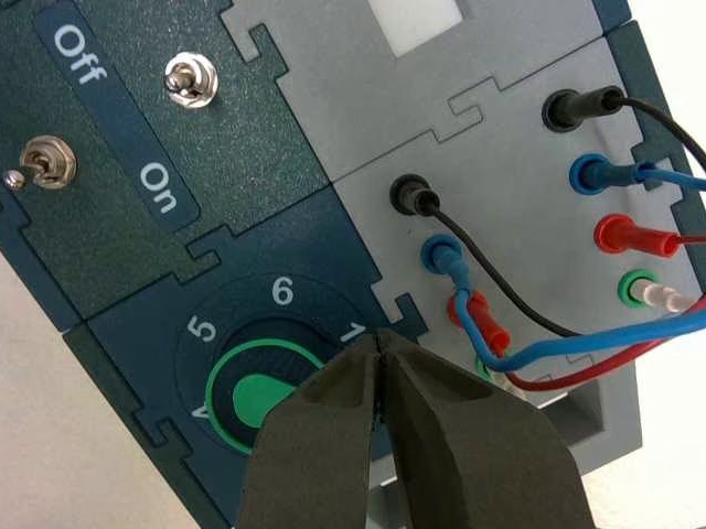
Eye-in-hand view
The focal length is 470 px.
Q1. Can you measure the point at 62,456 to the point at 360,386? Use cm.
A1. 25.7 cm.

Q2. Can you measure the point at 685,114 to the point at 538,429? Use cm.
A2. 23.1 cm.

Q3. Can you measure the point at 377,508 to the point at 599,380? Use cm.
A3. 9.8 cm.

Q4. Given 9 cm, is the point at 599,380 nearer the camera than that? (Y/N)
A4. N.

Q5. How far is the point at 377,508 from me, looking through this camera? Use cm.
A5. 18.4 cm.

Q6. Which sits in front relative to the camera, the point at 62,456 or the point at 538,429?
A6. The point at 538,429.

